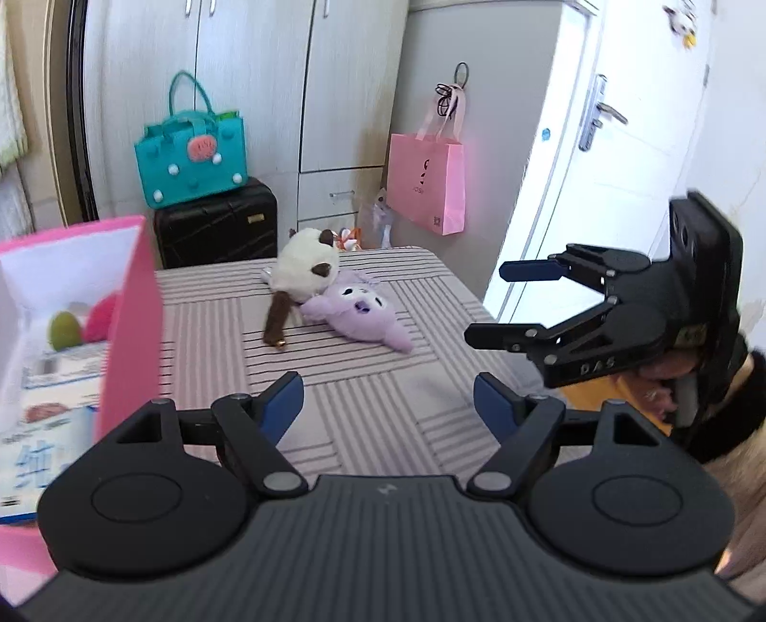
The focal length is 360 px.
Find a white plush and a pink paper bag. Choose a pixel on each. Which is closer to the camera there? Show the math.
White plush: at (293, 277), depth ≈ 34.9 cm
Pink paper bag: at (426, 167), depth ≈ 98.4 cm
Depths: 34.9 < 98.4
Closer to the camera: white plush
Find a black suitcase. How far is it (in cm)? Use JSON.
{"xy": [232, 225], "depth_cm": 89.6}
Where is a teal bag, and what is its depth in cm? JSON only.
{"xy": [190, 156], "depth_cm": 75.1}
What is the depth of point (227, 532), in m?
0.042
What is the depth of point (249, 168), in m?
1.046
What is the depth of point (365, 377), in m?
0.314
